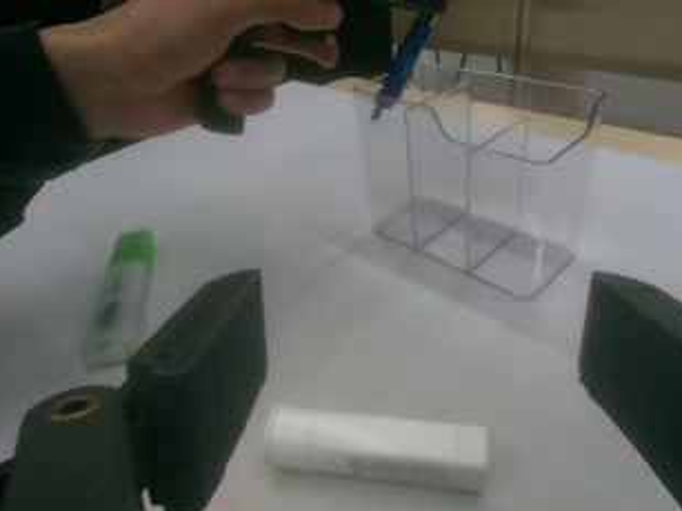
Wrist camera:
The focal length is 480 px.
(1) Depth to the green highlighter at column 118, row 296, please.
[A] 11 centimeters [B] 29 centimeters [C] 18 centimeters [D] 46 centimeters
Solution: [B]
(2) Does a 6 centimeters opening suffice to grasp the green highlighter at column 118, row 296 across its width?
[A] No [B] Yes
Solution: [B]
